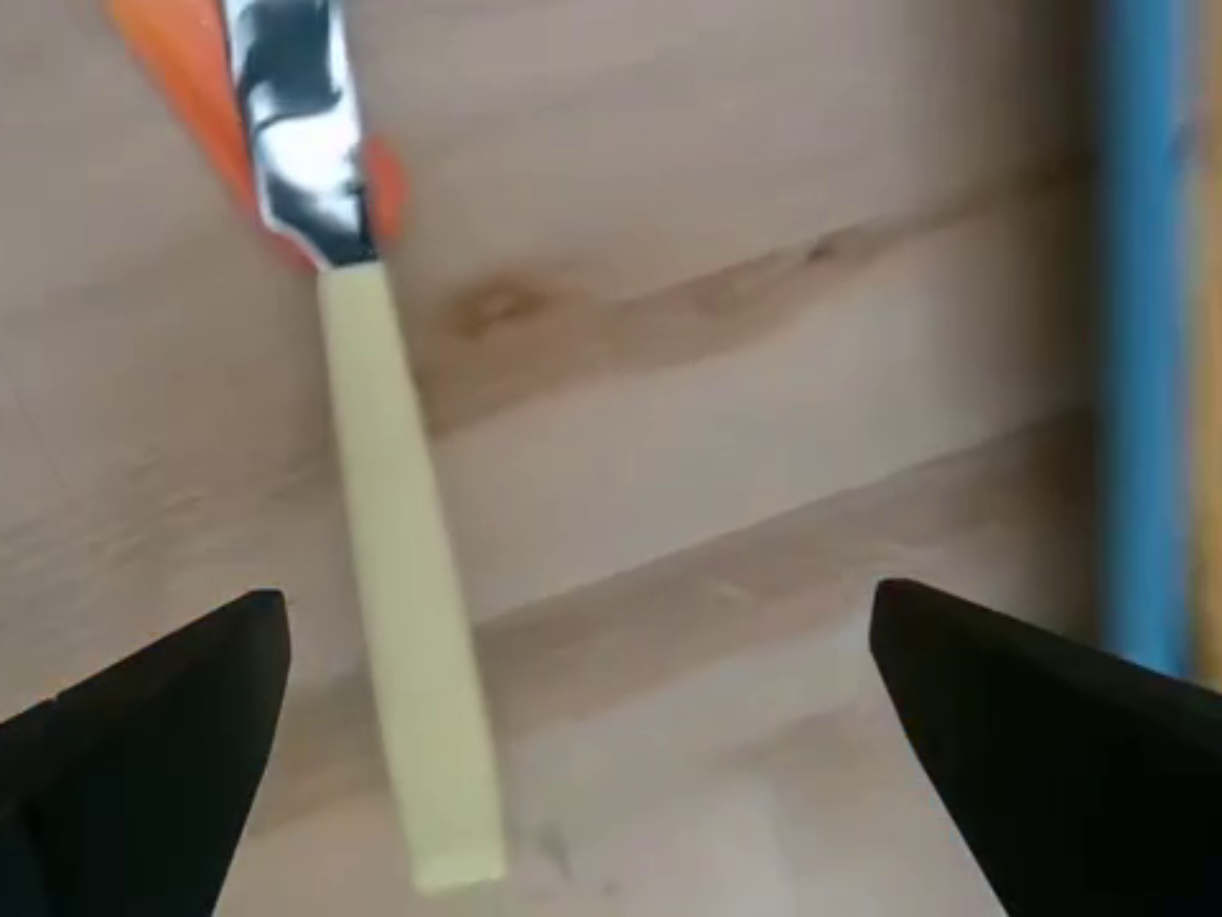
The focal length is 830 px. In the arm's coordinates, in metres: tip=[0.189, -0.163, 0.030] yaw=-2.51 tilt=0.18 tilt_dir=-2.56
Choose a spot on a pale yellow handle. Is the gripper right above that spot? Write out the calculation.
Pale yellow handle: pixel (380, 487)
Going straight down, the gripper lands at: (495, 460)
Gap right in the picture ≈ -0.023 m
Gap up in the picture ≈ 0.003 m
Picture right, in the arm's axes = (cos(yaw), sin(yaw)) = (cos(-2.51), sin(-2.51)) = (-0.807, -0.590)
Picture up, in the arm's axes = (-sin(yaw), cos(yaw)) = (0.590, -0.807)
Move = gap right · picture right + gap up · picture up = -0.023 · (-0.807, -0.590) + 0.003 · (0.590, -0.807) = (0.020, 0.011) m
Goal = tip + move = (0.189, -0.163) + (0.020, 0.011) = (0.209, -0.152) m
Distance to move = √(0.020² + 0.011²) = 0.023 m
Lined up (within 0.02 m)? 0.023 ≥ 0.02, so no
